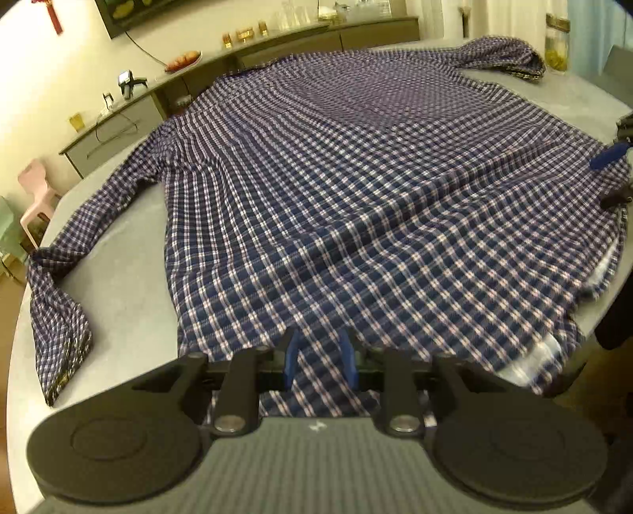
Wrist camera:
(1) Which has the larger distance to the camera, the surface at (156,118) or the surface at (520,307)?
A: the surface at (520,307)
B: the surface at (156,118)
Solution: B
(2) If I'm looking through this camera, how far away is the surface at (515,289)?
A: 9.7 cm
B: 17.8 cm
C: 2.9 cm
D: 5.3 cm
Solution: B
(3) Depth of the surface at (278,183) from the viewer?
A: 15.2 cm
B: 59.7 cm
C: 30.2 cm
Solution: C
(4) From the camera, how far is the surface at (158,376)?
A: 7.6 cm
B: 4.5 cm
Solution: A
